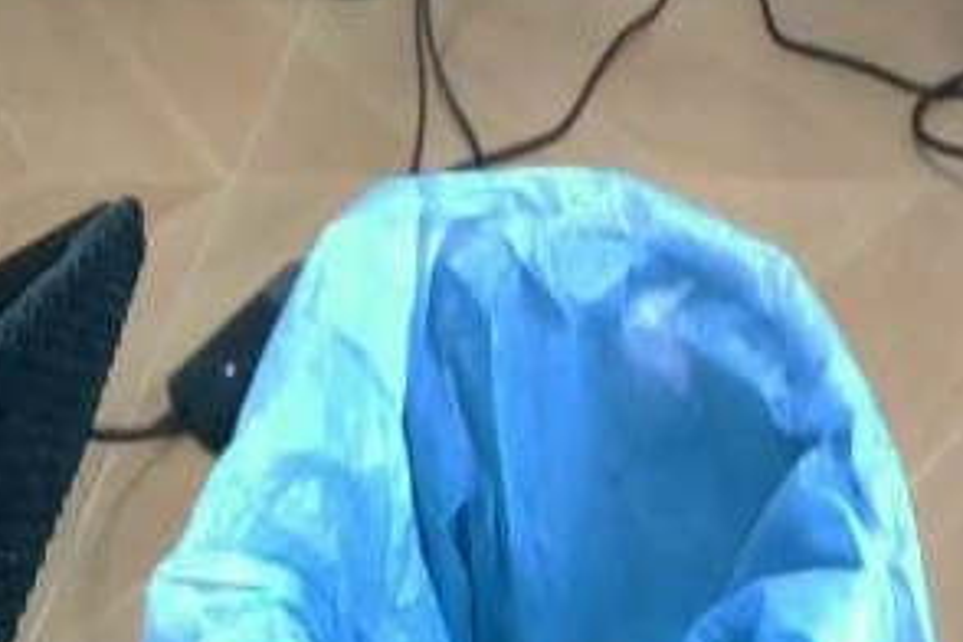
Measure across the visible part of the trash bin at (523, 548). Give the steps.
Real span ~ 23.8 cm
Edge pixels: (178, 548), (915, 548)
Span in the image = 915 - 178 = 737 px
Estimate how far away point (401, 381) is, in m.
0.40
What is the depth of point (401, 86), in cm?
100.0
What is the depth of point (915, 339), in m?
0.73
